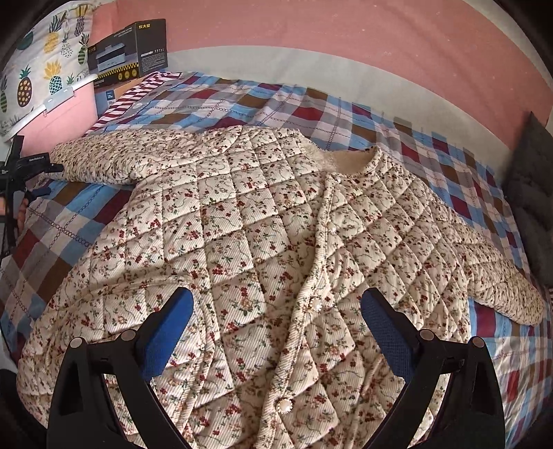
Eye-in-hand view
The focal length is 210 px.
For point (x=356, y=268) and point (x=201, y=376), how much farther from the camera is the first? Tell me briefly.
=> The gap is 3.3 inches.
Which of point (x=336, y=222) and point (x=354, y=110) is at the front, depth-wise? Tell me briefly.
=> The nearer one is point (x=336, y=222).
Give the depth of point (x=372, y=161) relative to the camera. Tell me briefly.
=> The camera is 12.8 inches from point (x=372, y=161).
Please tell me the depth of point (x=174, y=201) as seen from the camera. Tell me briefly.
=> I'd say 8.8 inches.
Checking: how far is point (x=333, y=351) from my camera right now? Tell me briefly.
=> About 6.2 inches from the camera.
Estimate, in the real 3D scene, the distance from point (x=372, y=161) to point (x=356, y=268). Tell me briefly.
=> 8.3 inches
